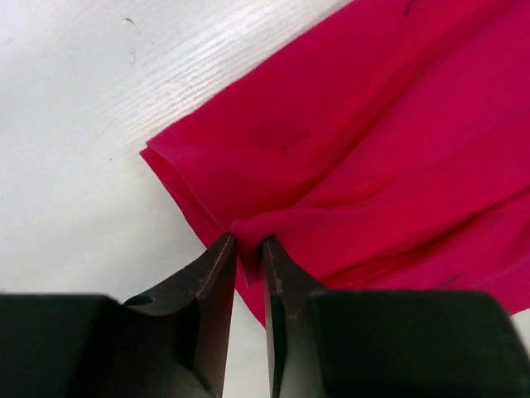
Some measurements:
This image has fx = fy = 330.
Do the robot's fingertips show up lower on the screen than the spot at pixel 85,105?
Yes.
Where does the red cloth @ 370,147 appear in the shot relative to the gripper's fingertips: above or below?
Above.
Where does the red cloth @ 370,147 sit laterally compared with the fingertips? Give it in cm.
Right by 6.3cm.
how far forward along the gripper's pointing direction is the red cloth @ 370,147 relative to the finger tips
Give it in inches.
Approx. 2.0in.
